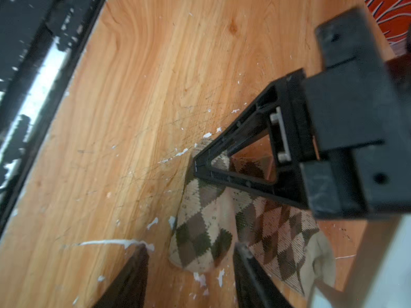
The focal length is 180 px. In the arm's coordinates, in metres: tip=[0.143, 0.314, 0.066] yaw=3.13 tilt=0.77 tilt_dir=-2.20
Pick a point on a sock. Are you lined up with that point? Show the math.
Sock: pixel (201, 230)
Going straight down, the gripper lands at: (157, 228)
Error right in the image ≈ 0.022 m
Error up in the image ≈ 0.002 m
Image right, in the arm's axes = (cos(yaw), sin(yaw)) = (cos(3.13), sin(3.13)) = (-1.000, 0.012)
Image up, in the arm's axes = (-sin(yaw), cos(yaw)) = (-0.012, -1.000)
Move = error right × image right + error up × image up = 0.022 × (-1.000, 0.012) + 0.002 × (-0.012, -1.000) = (-0.022, -0.002) m
New position = tip + move = (0.143, 0.314) + (-0.022, -0.002) = (0.121, 0.312) m
Length of the move = √((-0.022)² + (-0.002)²) = 0.022 m
Lined up (within 0.02 m)? 0.022 ≥ 0.02, so no
